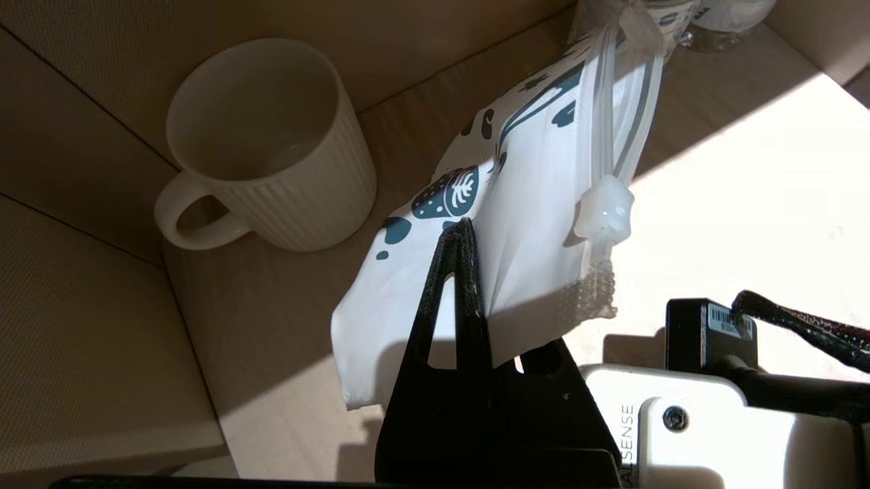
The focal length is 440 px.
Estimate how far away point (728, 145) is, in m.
0.305
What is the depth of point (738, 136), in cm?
30.7
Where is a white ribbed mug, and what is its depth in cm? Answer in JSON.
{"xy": [264, 134], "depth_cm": 27.9}
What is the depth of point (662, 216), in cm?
29.1
